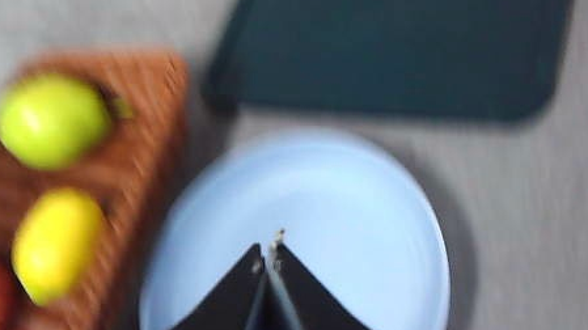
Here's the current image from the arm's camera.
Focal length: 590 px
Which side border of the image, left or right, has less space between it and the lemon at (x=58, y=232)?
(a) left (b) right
a
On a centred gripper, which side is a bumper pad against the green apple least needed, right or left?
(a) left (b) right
b
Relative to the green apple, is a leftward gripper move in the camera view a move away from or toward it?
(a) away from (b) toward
b
